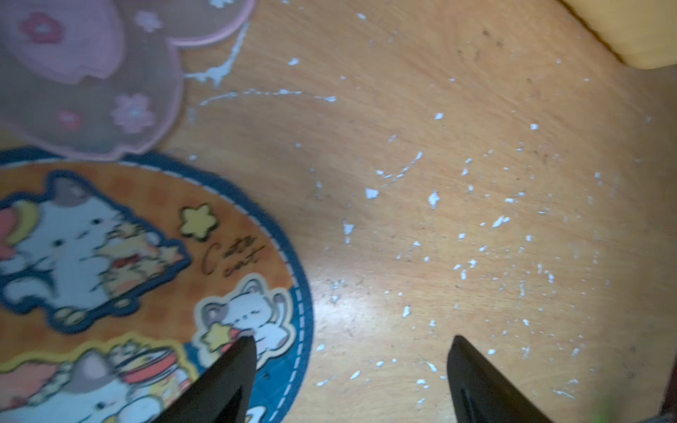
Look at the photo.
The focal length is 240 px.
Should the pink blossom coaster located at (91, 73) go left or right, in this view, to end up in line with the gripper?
right

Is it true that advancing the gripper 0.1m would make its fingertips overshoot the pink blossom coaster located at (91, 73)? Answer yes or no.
yes

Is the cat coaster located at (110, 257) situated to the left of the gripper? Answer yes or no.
yes

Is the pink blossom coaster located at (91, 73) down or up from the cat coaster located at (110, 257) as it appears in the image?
up

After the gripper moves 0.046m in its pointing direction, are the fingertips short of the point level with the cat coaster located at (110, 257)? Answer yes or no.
no

